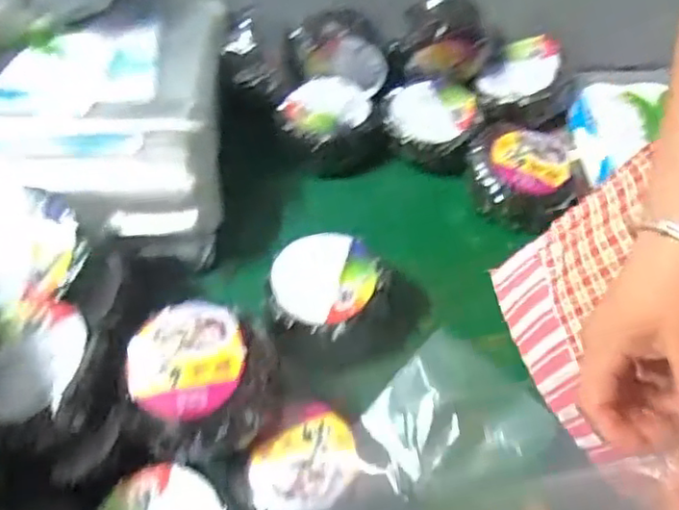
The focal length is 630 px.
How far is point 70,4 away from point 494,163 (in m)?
0.746

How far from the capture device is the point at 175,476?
0.784 meters

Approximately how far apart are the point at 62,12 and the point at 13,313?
1.728ft

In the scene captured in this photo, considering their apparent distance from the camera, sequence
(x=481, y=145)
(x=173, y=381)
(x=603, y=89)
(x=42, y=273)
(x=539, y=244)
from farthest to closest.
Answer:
(x=603, y=89) → (x=481, y=145) → (x=42, y=273) → (x=173, y=381) → (x=539, y=244)

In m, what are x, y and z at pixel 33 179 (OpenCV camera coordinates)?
(-0.438, -0.108, 0.900)

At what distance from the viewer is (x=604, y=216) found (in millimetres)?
474

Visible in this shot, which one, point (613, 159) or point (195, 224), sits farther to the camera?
point (613, 159)

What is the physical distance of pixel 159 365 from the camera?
742mm

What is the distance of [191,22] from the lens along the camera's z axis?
3.651ft

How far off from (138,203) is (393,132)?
1.522ft

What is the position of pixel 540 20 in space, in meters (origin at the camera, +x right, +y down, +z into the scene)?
(0.382, -0.444, 1.194)

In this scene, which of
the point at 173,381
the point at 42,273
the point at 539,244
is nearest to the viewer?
the point at 539,244

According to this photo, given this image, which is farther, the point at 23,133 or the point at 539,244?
the point at 23,133

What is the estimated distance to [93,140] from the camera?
0.929 meters

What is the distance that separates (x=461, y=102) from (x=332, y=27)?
0.885 feet

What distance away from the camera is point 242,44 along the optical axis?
1095mm

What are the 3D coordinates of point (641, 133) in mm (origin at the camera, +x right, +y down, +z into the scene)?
(547, -220, 1139)

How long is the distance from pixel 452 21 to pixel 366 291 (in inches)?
22.14

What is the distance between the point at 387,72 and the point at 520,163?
319mm

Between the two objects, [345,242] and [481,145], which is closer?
[345,242]

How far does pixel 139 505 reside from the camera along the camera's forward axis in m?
0.761

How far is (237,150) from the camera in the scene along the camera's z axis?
110.2 centimetres

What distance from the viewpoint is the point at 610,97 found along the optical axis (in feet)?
3.979
